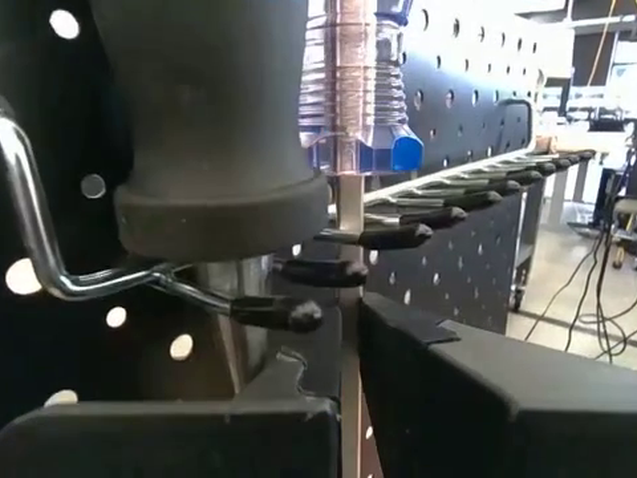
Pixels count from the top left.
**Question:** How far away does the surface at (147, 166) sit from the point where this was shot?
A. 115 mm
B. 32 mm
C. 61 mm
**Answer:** C

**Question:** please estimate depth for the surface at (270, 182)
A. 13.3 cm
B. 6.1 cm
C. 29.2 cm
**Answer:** B

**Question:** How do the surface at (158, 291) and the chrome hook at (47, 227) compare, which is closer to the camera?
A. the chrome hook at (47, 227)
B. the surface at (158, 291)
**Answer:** A

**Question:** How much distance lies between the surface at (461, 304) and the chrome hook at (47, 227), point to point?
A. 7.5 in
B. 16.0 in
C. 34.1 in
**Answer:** A

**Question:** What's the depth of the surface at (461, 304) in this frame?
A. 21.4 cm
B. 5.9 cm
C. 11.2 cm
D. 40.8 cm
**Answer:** A

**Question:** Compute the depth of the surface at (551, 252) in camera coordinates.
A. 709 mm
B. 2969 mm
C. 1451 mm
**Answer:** B

